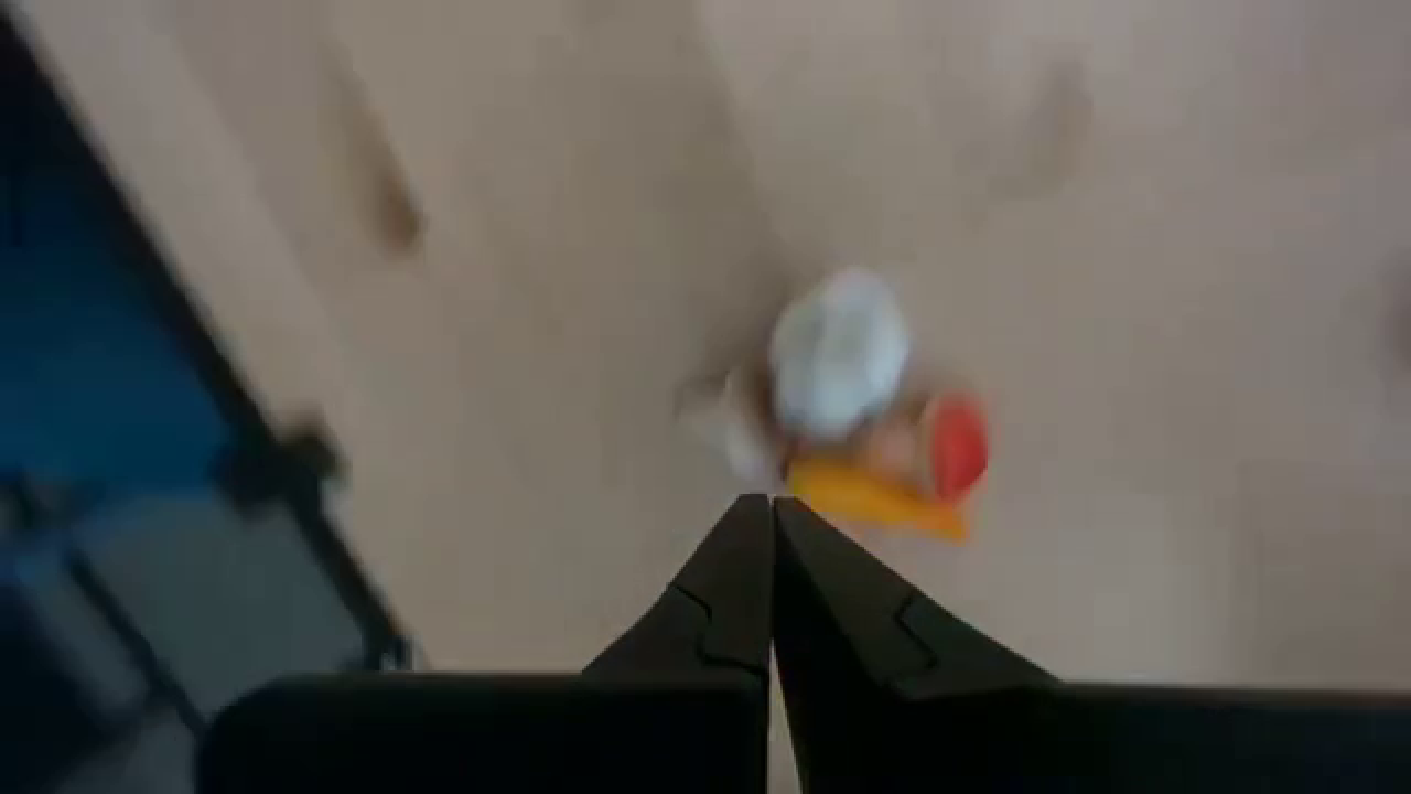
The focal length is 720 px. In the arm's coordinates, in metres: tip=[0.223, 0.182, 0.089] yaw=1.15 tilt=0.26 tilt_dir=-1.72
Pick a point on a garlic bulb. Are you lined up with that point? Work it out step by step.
Garlic bulb: at (838, 356)
Spot straight below the gripper: (824, 372)
Error right in the image ≈ 0.002 m
Error up in the image ≈ 0.003 m
Image right, in the arm's axes = (cos(yaw), sin(yaw)) = (cos(1.15), sin(1.15)) = (0.408, 0.913)
Image up, in the arm's axes = (-sin(yaw), cos(yaw)) = (-0.913, 0.408)
Move = error right × image right + error up × image up = 0.002 × (0.408, 0.913) + 0.003 × (-0.913, 0.408) = (-0.002, 0.003) m
Goal = tip + move = (0.223, 0.182) + (-0.002, 0.003) = (0.221, 0.185) m
Length of the move = √((-0.002)² + 0.003²) = 0.004 m
Lined up (within 0.02 m)? 0.004 < 0.02, so yes
